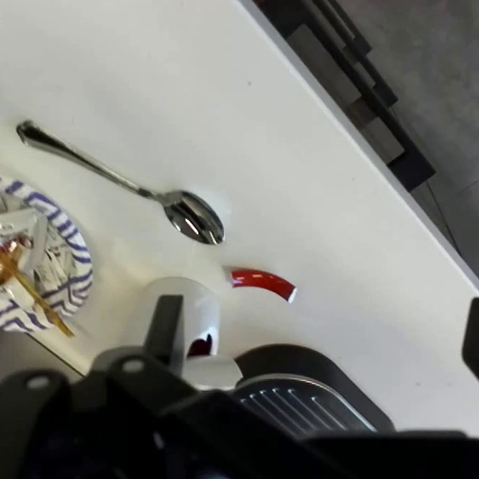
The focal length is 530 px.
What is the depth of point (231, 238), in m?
0.420
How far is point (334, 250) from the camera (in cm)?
41.4
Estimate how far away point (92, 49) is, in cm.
34.4
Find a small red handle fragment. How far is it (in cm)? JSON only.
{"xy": [244, 276], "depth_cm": 42.8}
